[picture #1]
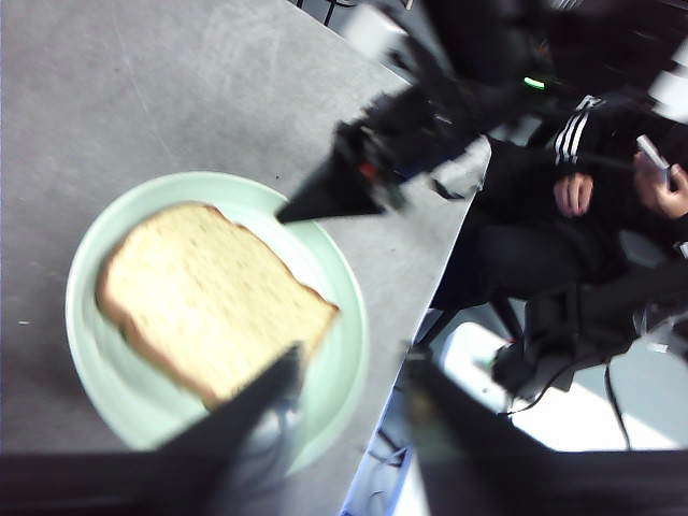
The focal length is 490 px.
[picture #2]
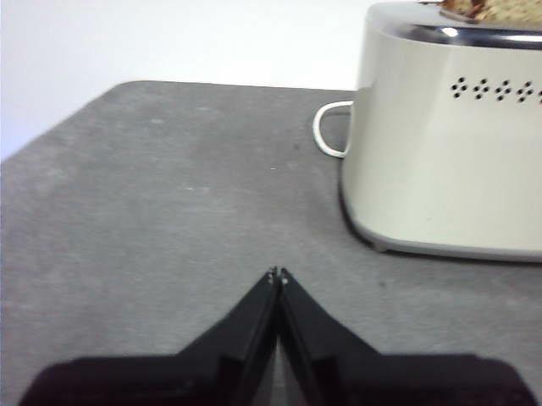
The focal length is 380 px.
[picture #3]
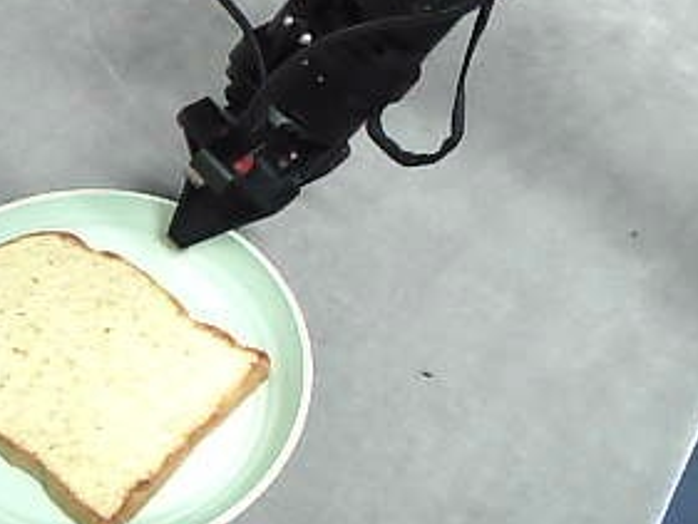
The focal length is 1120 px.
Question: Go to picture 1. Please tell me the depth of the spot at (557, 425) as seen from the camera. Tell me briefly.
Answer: The spot at (557, 425) is at a depth of 22.0 inches.

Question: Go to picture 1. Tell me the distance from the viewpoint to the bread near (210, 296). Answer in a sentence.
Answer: Judging by eye, the bread near (210, 296) is 10.8 inches from the camera.

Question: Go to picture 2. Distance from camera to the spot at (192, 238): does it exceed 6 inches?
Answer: yes

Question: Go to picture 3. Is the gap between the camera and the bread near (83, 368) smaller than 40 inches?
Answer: yes

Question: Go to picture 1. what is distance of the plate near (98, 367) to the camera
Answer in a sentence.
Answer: The plate near (98, 367) lies at roughly 9.4 inches from the camera.

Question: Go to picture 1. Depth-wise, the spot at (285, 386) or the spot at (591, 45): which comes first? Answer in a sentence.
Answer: Between the spot at (285, 386) and the spot at (591, 45), the one closer to the camera is the spot at (285, 386).

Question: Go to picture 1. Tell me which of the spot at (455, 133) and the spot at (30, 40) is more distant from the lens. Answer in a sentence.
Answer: Of the spot at (455, 133) and the spot at (30, 40), the camera is farther from the spot at (30, 40).

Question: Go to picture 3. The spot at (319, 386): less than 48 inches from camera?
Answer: yes

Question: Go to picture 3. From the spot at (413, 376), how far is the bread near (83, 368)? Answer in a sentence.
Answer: The distance of the spot at (413, 376) from the bread near (83, 368) is about 6.3 inches.

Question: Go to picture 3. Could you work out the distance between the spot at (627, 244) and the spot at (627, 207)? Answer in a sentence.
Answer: In the real scene, the spot at (627, 244) and the spot at (627, 207) are separated by 1.0 inches, point to point.

